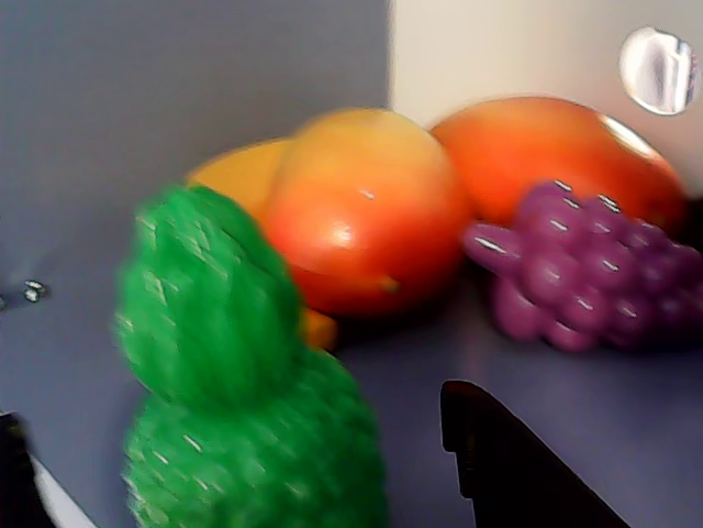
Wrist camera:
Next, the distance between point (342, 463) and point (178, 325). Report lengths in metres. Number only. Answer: 0.031
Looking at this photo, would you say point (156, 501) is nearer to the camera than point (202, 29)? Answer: yes
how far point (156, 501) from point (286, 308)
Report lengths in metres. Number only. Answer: 0.032
